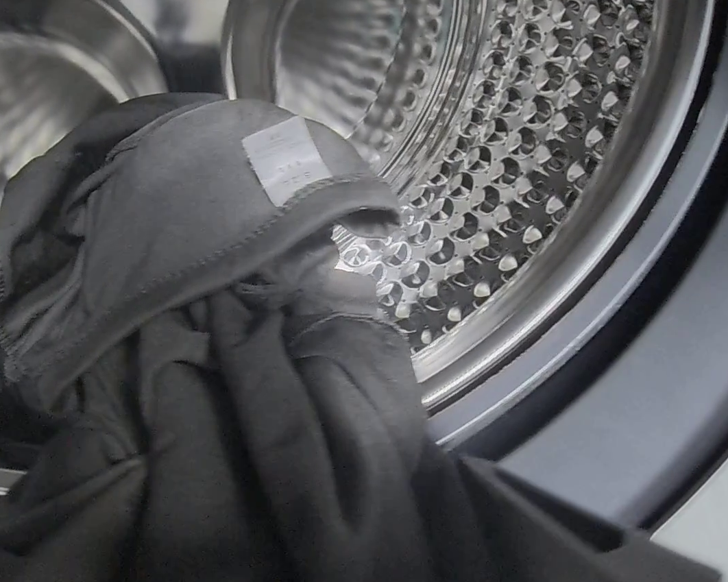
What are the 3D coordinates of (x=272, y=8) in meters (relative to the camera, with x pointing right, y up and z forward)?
(-0.052, 0.182, 0.184)

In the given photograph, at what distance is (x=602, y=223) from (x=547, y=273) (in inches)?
1.06

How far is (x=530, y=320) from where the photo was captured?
12.3 cm

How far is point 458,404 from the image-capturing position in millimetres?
118

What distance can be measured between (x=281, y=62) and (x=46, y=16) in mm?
157

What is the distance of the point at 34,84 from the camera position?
0.149 meters

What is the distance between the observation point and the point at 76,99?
16.7cm

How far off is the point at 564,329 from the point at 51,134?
0.307m

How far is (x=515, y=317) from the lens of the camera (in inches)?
5.04

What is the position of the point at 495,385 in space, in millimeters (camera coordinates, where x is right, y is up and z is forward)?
(45, -32, 117)

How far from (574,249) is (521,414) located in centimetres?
6.2

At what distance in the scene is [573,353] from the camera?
11.2 centimetres

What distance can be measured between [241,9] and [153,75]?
69mm

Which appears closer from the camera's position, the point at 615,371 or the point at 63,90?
the point at 615,371

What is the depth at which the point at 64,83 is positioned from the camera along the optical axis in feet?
0.520

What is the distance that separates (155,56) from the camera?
16.5 centimetres

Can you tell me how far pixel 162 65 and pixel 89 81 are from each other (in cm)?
5.4

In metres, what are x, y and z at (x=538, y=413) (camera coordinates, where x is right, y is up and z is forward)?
(0.058, -0.040, 0.110)

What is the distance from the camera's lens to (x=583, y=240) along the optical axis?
122 mm
